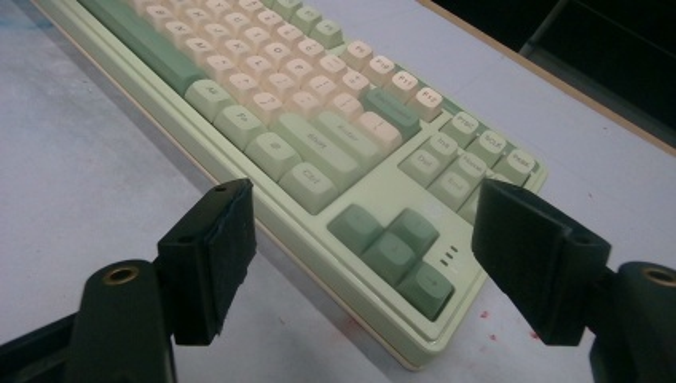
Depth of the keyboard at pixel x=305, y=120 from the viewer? 0.183 m.
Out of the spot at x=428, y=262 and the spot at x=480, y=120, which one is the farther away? The spot at x=480, y=120.
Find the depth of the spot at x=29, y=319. 0.117 m.
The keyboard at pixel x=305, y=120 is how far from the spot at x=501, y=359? 0.149 m.
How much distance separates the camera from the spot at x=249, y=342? 0.132 m.
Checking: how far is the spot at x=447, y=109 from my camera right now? 0.225 m.
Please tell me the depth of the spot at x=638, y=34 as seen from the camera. 1.217 m.
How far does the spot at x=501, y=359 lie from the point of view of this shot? 0.158 m.
